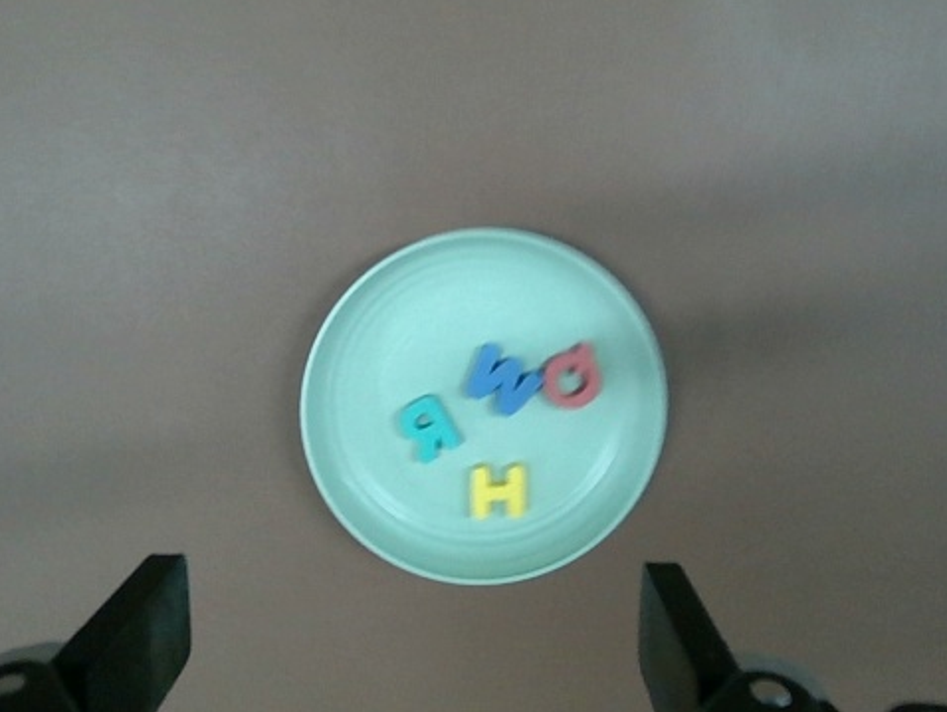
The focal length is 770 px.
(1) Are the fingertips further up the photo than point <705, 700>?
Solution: yes
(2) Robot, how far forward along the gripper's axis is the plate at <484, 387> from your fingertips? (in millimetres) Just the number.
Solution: 272
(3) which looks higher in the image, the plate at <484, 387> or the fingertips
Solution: the plate at <484, 387>
